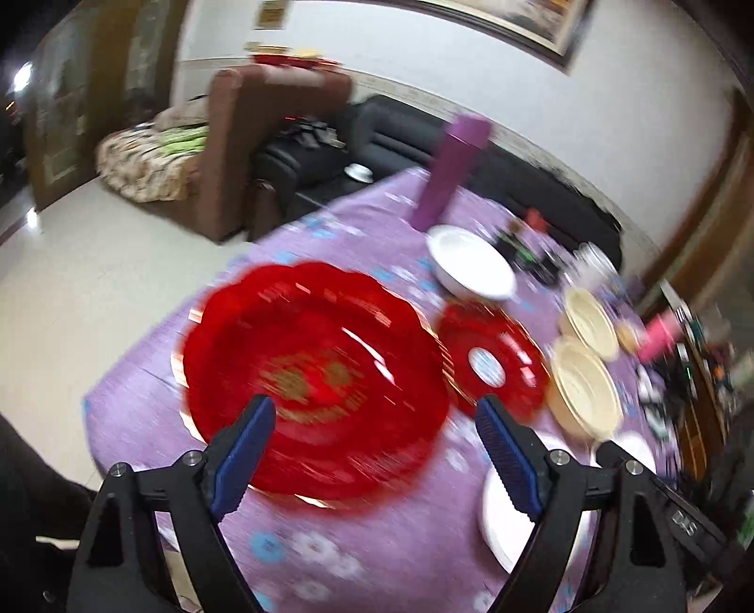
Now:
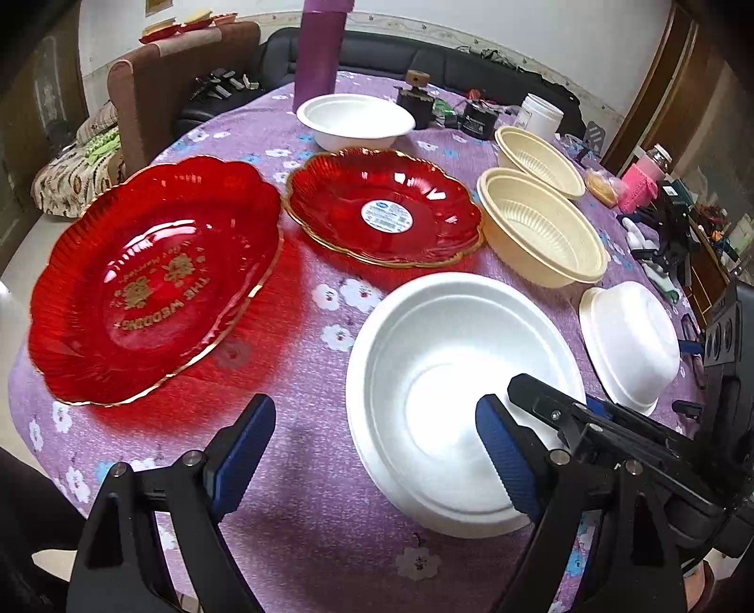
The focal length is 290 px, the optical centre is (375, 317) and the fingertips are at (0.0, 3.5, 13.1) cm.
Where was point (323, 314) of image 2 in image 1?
[447, 440]
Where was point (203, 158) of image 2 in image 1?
[371, 280]
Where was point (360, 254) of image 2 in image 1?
[472, 400]
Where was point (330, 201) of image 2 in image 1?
[452, 343]
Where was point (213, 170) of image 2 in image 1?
[383, 303]
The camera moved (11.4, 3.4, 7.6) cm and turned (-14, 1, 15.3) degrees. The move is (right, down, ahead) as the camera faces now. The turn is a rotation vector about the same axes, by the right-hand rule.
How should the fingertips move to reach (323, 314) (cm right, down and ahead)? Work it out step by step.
In image 1: (447, 440)
Lens distortion: too large to triangulate
Estimated depth ≈ 17.9 cm
Right of the camera = (x − centre x) × depth ÷ focal length = (323 − 375) × 17.9 ÷ 290 = -3.2 cm
Down from the camera = (y − centre y) × depth ÷ focal length = (314 − 317) × 17.9 ÷ 290 = -0.2 cm
Offset = (right, down, depth) − fingertips = (-3.2, -0.2, 17.9) − (0.0, 3.5, 13.1) = (-3.2, -3.7, 4.8) cm
Between the fingers? no
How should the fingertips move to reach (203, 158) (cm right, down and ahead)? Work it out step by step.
In image 1: (371, 280)
Lens distortion: too large to triangulate
Estimated depth ≈ 17.9 cm
Right of the camera ≈ -14.1 cm
Down from the camera ≈ -13.0 cm
Offset = (right, down, depth) − fingertips = (-14.1, -13.0, 17.9) − (0.0, 3.5, 13.1) = (-14.1, -16.5, 4.8) cm
Between the fingers? no
